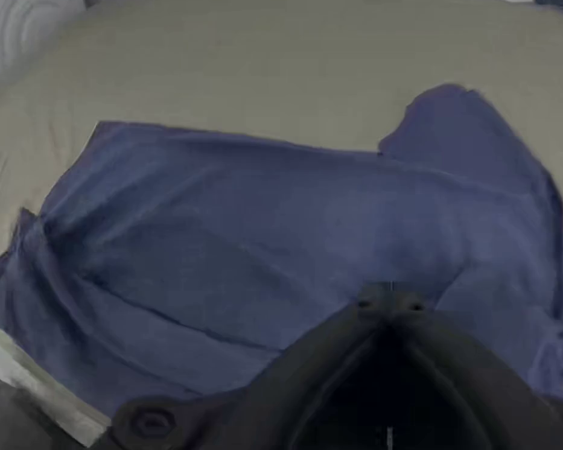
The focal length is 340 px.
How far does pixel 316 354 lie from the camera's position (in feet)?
0.25

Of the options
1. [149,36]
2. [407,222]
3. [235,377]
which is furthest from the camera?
[149,36]

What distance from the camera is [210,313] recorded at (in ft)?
0.94

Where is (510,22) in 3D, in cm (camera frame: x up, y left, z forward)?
(48.2, -53.7, 58.8)

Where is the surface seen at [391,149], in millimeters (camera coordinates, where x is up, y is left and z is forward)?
(85, -124, 367)

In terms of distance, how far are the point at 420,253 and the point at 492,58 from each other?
455mm

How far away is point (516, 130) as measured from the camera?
36.5cm

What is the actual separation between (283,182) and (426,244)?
0.500 ft

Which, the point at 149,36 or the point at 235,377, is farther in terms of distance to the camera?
the point at 149,36

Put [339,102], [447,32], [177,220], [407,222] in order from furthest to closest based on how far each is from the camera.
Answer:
1. [447,32]
2. [339,102]
3. [177,220]
4. [407,222]

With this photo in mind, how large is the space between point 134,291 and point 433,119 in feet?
1.23

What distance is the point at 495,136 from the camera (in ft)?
1.11

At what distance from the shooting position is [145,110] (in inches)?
20.43

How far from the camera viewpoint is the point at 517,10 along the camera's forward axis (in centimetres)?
64.4

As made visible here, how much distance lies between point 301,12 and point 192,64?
318 millimetres

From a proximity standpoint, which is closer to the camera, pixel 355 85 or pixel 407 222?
pixel 407 222

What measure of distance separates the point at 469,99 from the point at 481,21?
43.7 centimetres

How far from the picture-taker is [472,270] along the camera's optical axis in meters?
0.25

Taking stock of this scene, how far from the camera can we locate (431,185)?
1.024ft

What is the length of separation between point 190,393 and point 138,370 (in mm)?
47

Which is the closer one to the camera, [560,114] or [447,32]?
[560,114]

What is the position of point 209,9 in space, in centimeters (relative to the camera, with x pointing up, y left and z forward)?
(56.2, 23.7, 82.4)

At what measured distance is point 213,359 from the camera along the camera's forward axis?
261 mm
